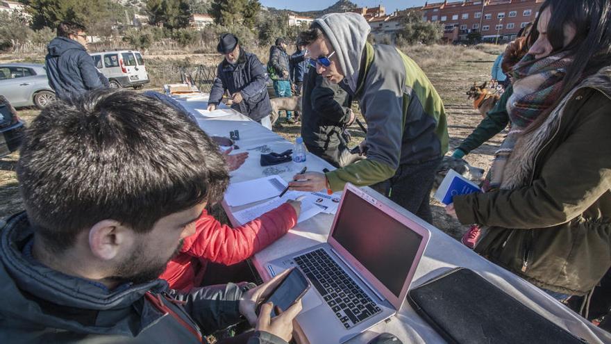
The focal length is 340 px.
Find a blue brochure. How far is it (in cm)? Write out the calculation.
Pixel: (454, 187)
Edge pixels: (434, 193), (473, 183)
Size in pixels = sqrt((473 - 434)^2 + (193 - 183)^2) = 40 px
Actual size: about 13.8 cm
Depth = focal length * actual size / size in pixels = 340 * 13.8 / 40 = 117.3 cm
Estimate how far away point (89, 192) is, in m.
0.586
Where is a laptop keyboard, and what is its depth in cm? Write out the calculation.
Pixel: (337, 288)
Edge pixels: (305, 254), (366, 318)
Size in pixels = sqrt((366 - 305)^2 + (318 - 254)^2) = 88 px
Actual size: about 23.7 cm
Depth = focal length * actual size / size in pixels = 340 * 23.7 / 88 = 91.6 cm
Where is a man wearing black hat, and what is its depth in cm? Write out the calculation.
Pixel: (241, 82)
Edge pixels: (221, 35), (269, 129)
Size in pixels = sqrt((269 - 221)^2 + (129 - 35)^2) = 106 px
Actual size: about 90.0 cm
Depth = focal length * actual size / size in pixels = 340 * 90.0 / 106 = 288.7 cm
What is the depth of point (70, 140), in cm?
59.3
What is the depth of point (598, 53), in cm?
86.6
